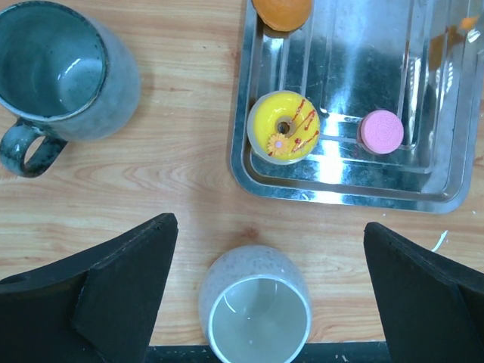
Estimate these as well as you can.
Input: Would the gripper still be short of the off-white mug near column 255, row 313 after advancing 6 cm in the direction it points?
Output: no
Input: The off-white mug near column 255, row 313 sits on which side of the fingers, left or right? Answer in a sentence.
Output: Relative to my fingers, the off-white mug near column 255, row 313 is on my left.
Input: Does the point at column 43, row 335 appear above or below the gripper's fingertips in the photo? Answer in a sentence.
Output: The point at column 43, row 335 appears below the gripper's fingertips in the photo.
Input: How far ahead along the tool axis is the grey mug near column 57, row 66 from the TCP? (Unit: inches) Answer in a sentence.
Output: The gripper's remaining advance to be level with the grey mug near column 57, row 66 is 6.9 in.
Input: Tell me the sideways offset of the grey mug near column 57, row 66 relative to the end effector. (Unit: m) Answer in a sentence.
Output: Laterally, the grey mug near column 57, row 66 lies away from the gripper tips by 0.190 m left.
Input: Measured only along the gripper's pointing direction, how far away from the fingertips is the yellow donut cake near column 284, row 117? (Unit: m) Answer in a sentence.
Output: The yellow donut cake near column 284, row 117 lies ahead of the gripper tips, along the gripper axis, by 0.158 m.
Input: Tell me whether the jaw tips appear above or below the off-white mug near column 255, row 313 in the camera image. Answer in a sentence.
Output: In the camera image, the jaw tips are above the off-white mug near column 255, row 313.
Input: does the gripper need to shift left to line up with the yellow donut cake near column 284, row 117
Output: no
